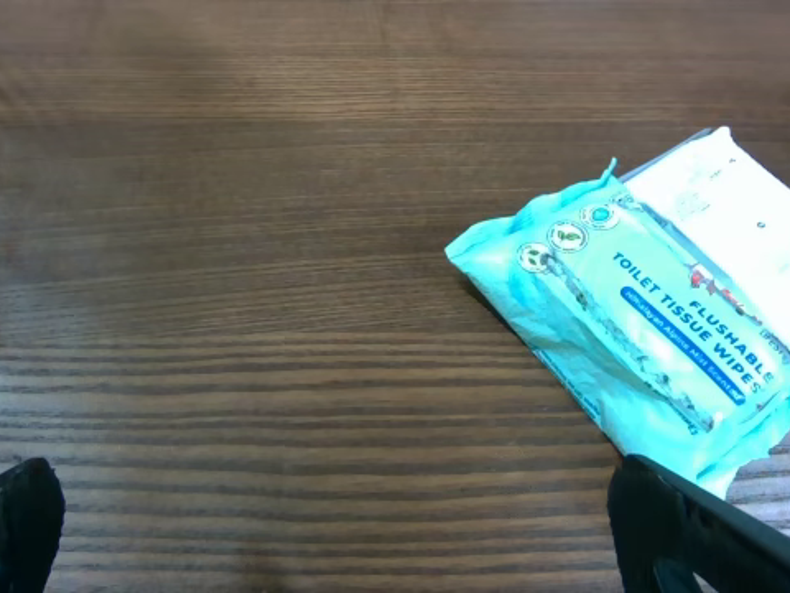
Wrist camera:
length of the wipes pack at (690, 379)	117 millimetres
